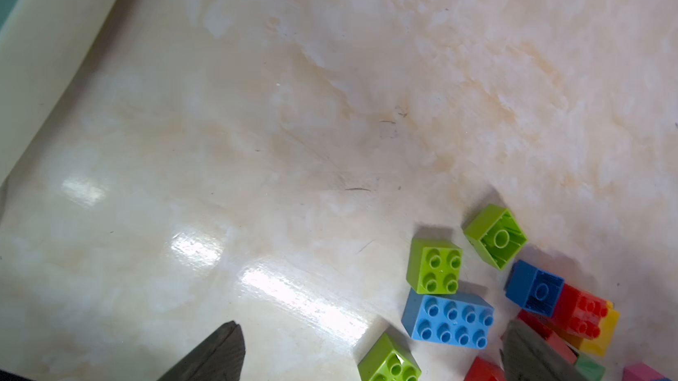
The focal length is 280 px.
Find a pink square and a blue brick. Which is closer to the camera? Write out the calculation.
Pink square: at (638, 374), depth ≈ 28.4 cm
Blue brick: at (454, 319), depth ≈ 19.7 cm
Depths: 19.7 < 28.4
Closer to the camera: blue brick
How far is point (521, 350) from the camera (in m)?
0.087
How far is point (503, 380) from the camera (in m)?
0.217
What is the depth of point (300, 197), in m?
0.180
